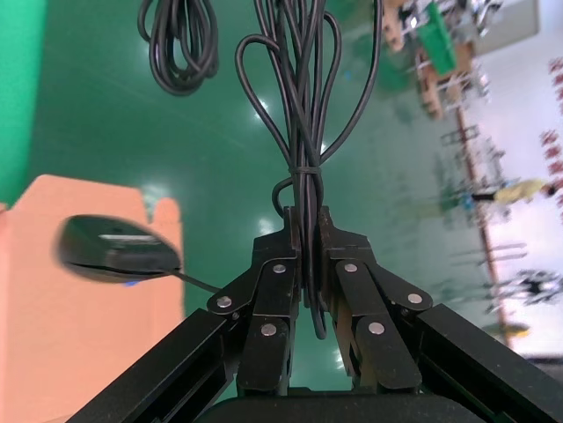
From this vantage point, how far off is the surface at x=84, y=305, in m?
0.464
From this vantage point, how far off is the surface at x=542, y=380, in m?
0.073
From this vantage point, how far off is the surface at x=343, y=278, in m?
0.108
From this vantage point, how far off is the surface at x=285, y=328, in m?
0.090
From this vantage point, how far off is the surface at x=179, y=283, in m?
0.586
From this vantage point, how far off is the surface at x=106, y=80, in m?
0.630
